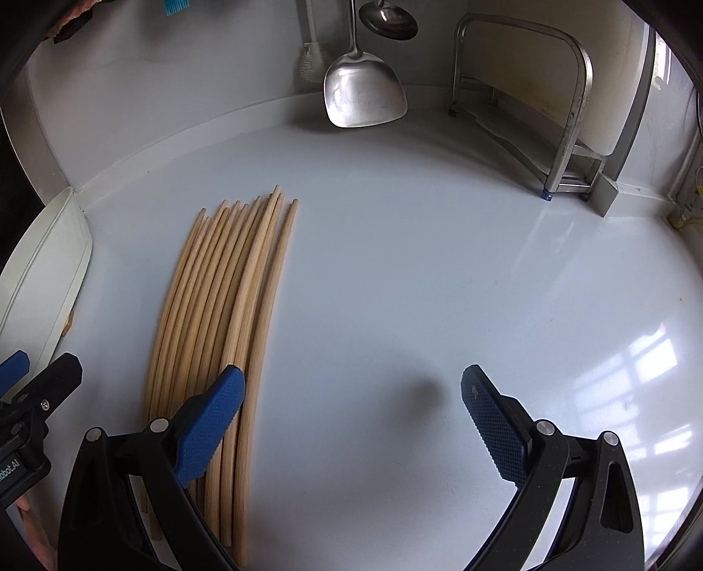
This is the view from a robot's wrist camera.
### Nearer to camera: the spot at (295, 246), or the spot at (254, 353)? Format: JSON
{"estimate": "spot at (254, 353)"}

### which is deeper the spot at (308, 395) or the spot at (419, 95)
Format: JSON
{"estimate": "spot at (419, 95)"}

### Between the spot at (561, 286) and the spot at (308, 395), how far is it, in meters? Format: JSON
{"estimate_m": 0.173}

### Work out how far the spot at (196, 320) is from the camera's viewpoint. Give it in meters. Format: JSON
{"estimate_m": 0.141}

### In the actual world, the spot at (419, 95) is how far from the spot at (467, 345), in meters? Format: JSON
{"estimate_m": 0.359}

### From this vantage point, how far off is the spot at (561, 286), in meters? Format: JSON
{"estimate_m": 0.144}

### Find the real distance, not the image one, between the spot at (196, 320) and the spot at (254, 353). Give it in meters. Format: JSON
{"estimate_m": 0.046}

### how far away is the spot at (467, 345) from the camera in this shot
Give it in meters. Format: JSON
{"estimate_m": 0.130}

